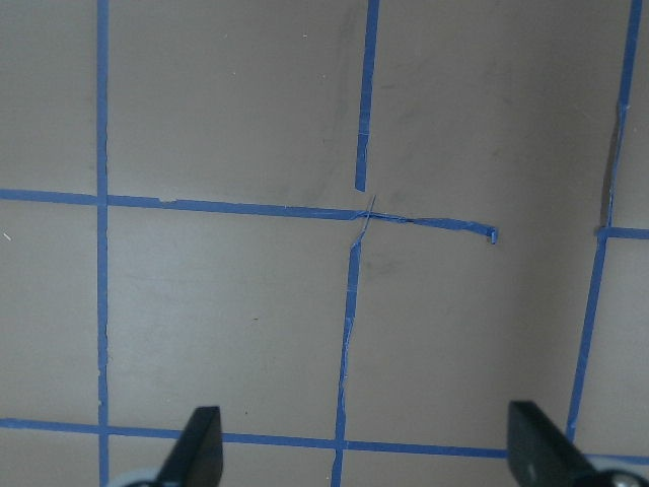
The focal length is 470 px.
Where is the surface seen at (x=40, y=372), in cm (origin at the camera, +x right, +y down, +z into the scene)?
(-28.9, 12.9, 47.5)

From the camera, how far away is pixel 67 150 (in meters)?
0.44

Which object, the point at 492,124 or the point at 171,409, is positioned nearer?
the point at 492,124

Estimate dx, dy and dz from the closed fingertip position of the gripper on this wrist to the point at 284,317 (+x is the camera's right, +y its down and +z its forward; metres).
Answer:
(-0.053, 0.013, 0.305)

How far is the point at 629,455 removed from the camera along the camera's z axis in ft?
1.60

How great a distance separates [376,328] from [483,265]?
0.395 feet

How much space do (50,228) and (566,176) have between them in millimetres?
494

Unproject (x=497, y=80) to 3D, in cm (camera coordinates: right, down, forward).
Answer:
(15.7, -15.0, 42.9)

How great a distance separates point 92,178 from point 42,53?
11.9cm

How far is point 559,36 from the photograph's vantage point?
1.387 ft

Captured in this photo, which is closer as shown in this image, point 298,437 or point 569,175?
point 569,175

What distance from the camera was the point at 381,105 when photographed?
1.421 ft

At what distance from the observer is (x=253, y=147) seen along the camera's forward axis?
439 millimetres

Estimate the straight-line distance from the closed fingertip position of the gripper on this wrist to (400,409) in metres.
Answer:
0.34

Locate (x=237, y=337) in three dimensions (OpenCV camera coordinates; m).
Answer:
(-0.088, 0.092, 0.469)

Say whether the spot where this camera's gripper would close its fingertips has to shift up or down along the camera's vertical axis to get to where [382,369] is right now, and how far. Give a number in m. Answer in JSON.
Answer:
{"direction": "down", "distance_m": 0.068}

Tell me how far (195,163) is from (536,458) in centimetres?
38.7

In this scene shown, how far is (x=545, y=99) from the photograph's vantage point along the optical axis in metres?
0.43

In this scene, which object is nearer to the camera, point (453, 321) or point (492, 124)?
point (492, 124)

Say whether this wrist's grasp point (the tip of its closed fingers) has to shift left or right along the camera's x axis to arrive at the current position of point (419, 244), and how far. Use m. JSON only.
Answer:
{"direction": "right", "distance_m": 0.078}

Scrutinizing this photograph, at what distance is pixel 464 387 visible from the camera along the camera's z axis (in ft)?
1.56

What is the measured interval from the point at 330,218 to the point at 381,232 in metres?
0.05

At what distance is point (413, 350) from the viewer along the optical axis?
470 mm

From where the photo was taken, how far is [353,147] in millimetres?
439

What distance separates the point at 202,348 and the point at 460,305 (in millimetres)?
260
